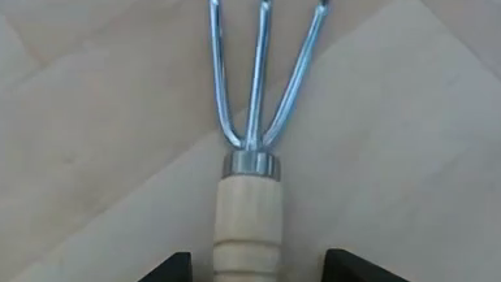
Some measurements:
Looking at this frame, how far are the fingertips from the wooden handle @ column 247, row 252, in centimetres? 1.4
